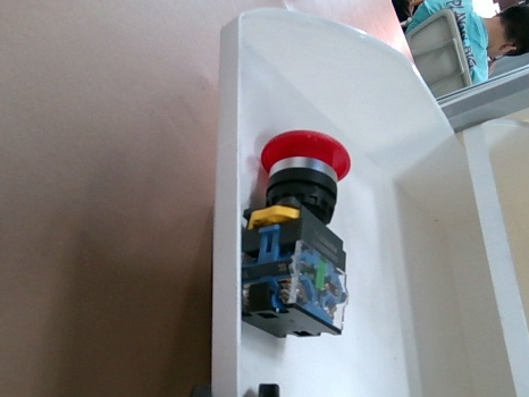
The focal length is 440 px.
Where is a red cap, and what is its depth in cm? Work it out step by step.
Pixel: (309, 143)
Opposite edges: (264, 148), (349, 157)
Apparent size = √((349 − 264)² + (157 − 148)²) = 85 px
Actual size ≈ 4.2 cm
Depth = focal length × actual size / apparent size = 440 × 4.2 / 85 = 21.7 cm
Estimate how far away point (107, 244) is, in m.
0.296
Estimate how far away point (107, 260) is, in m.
0.293
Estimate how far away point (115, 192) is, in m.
0.310
